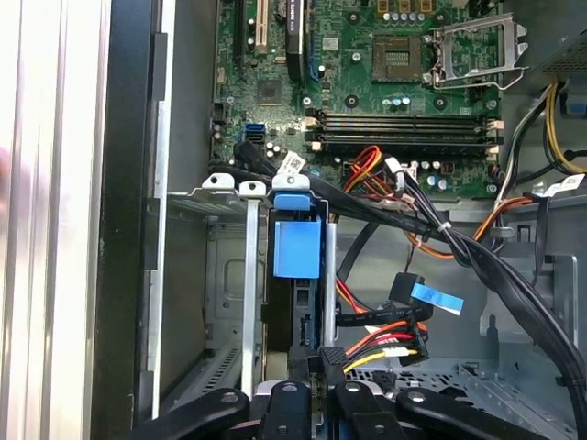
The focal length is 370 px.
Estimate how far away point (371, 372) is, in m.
0.304
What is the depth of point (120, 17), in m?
0.159
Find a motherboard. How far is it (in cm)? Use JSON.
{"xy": [323, 80], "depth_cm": 31.4}
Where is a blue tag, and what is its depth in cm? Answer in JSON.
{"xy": [445, 302], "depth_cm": 17.3}
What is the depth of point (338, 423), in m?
0.106
